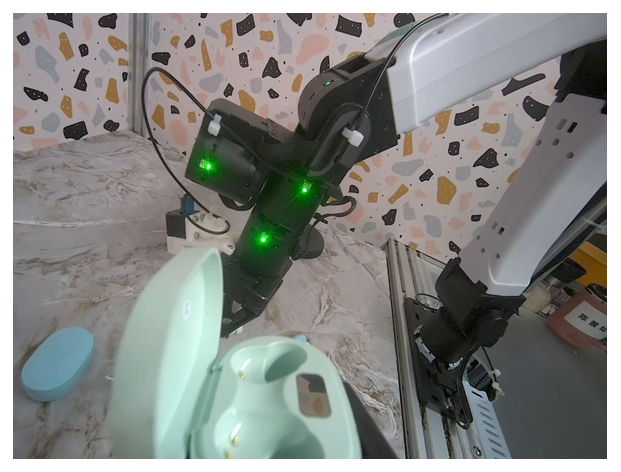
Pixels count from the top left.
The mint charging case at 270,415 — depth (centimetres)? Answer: The photo places the mint charging case at 270,415 at a depth of 6.6 centimeters.
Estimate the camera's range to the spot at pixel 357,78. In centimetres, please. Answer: Along the camera's viewing axis, the spot at pixel 357,78 is 20.5 centimeters out.
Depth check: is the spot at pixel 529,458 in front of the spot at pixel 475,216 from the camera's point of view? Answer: yes
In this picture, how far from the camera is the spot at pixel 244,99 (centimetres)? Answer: The photo places the spot at pixel 244,99 at a depth of 65.5 centimeters.
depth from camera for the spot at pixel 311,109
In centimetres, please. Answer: From where the picture was taken, the spot at pixel 311,109 is about 21.8 centimeters away.
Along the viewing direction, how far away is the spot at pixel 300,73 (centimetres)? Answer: In camera coordinates, the spot at pixel 300,73 has a depth of 61.8 centimeters.
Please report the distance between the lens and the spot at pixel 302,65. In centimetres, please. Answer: The camera sees the spot at pixel 302,65 at a depth of 61.1 centimeters.
